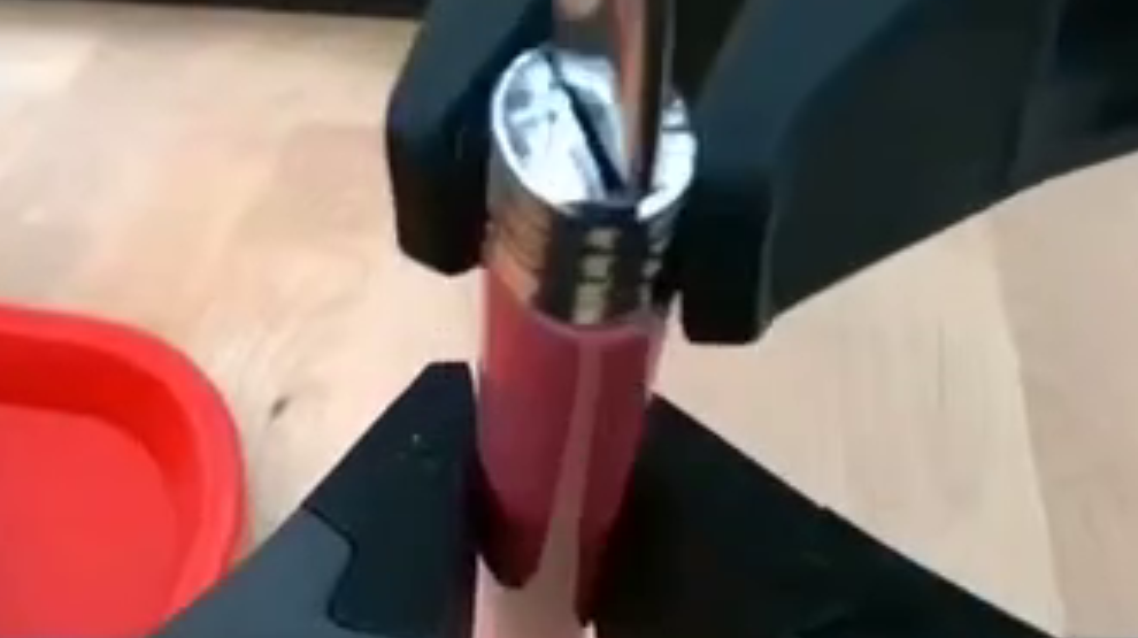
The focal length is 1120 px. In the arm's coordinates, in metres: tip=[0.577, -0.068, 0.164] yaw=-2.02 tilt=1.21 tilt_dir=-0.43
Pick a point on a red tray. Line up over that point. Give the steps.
Red tray: pixel (5, 439)
Going straight down, the gripper lands at: (526, 432)
Error right in the picture ≈ -0.136 m
Error up in the picture ≈ 0.129 m
Picture right, in the arm's axes = (cos(yaw), sin(yaw)) = (cos(-2.02), sin(-2.02)) = (-0.434, -0.901)
Picture up, in the arm's axes = (-sin(yaw), cos(yaw)) = (0.901, -0.434)
Move = error right × picture right + error up × picture up = -0.136 × (-0.434, -0.901) + 0.129 × (0.901, -0.434) = (0.175, 0.067) m
New position = tip + move = (0.577, -0.068) + (0.175, 0.067) = (0.752, -0.001) m
Length of the move = √(0.175² + 0.067²) = 0.187 m
Lined up already (within 0.02 m)? 0.187 ≥ 0.02, so no
